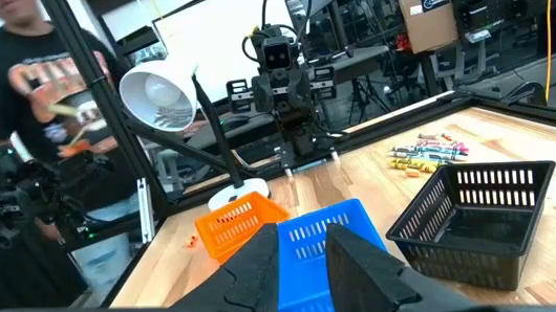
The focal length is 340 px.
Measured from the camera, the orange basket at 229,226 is 55.9 centimetres away.
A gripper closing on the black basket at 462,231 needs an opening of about 11.7 centimetres.
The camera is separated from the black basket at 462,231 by 37.2 centimetres.
